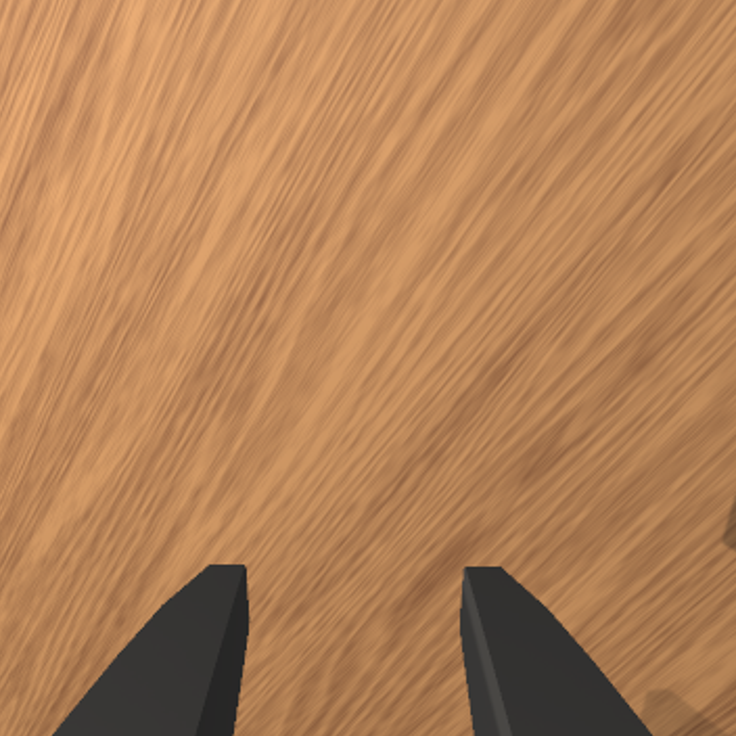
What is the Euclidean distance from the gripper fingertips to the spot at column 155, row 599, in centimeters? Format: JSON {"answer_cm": 18}
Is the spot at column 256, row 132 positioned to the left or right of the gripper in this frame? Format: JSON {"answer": "left"}
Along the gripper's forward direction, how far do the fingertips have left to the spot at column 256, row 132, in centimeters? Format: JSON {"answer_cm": 12}
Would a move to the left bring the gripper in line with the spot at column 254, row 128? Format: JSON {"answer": true}
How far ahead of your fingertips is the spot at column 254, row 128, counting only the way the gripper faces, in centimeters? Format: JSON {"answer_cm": 12}
